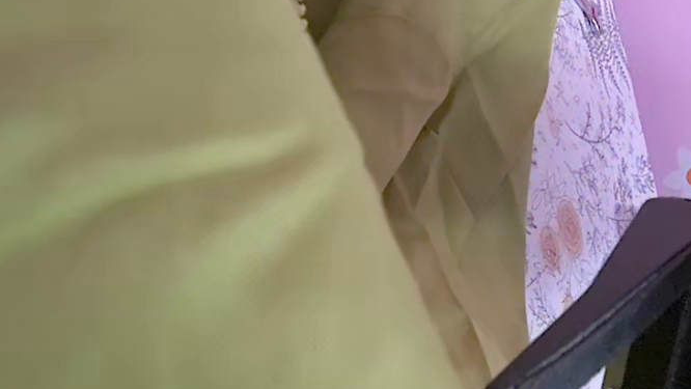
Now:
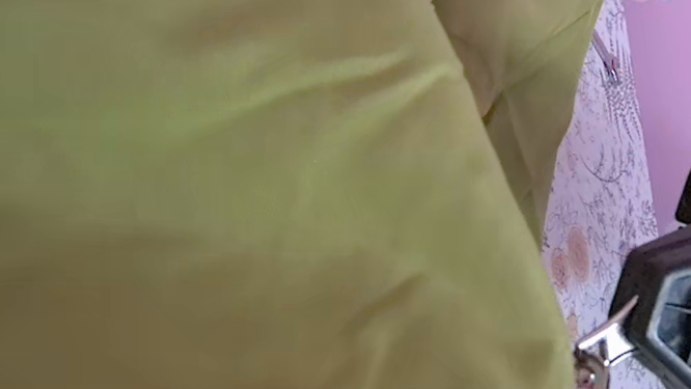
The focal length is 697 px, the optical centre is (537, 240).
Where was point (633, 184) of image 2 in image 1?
[625, 140]
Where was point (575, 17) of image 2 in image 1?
out of view
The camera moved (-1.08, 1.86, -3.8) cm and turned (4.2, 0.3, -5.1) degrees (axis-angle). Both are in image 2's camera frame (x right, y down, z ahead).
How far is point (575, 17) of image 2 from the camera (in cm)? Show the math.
Match in image 1: out of view, so can't triangulate
Depth ~ 38.9 cm
